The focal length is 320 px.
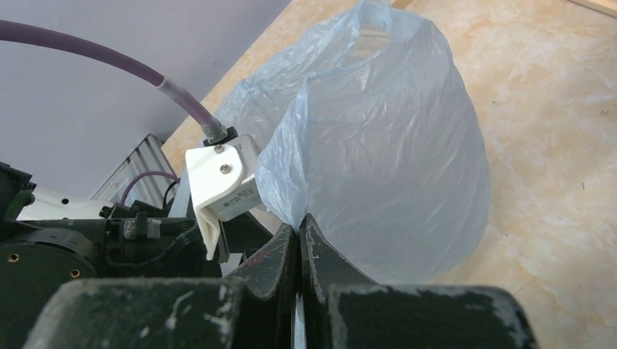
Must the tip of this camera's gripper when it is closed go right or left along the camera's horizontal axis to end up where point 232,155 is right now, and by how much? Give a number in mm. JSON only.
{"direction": "left", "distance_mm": 42}

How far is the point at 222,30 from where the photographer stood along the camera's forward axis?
2.141 feet

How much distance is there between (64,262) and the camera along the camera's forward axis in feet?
0.481

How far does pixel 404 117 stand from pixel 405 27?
58mm

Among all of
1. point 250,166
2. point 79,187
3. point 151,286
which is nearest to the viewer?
point 151,286

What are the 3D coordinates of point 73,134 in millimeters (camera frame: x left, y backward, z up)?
(455, -600, 82)

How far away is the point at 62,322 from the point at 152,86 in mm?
702

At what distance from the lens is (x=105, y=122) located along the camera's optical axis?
623 mm

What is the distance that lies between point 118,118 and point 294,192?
2.096ft

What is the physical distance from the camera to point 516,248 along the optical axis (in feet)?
1.024

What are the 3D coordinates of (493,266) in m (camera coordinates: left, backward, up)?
(-0.187, -0.315, -0.091)

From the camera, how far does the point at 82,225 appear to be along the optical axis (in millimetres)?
202

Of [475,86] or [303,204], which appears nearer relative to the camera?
[303,204]

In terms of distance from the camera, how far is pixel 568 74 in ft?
1.145

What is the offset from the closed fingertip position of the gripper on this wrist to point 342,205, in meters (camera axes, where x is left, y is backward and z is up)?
(-0.026, -0.056, 0.002)

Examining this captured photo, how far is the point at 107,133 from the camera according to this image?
25.13 inches

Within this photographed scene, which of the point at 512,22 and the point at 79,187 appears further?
the point at 79,187

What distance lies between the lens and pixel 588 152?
0.314 m

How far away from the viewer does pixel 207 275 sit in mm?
214

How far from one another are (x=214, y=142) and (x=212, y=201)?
0.041 meters

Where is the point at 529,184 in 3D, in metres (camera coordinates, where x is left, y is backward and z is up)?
(-0.232, -0.328, -0.008)

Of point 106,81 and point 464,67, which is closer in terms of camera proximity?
point 464,67

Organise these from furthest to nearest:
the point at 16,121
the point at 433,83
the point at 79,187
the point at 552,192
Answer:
the point at 79,187 > the point at 16,121 > the point at 552,192 > the point at 433,83

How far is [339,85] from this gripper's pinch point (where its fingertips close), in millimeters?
98

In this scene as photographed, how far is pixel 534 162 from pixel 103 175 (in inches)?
30.57

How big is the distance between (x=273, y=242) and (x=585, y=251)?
0.326 metres

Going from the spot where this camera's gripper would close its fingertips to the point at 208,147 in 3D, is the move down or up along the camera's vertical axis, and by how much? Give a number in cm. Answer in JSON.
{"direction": "up", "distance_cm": 3.9}
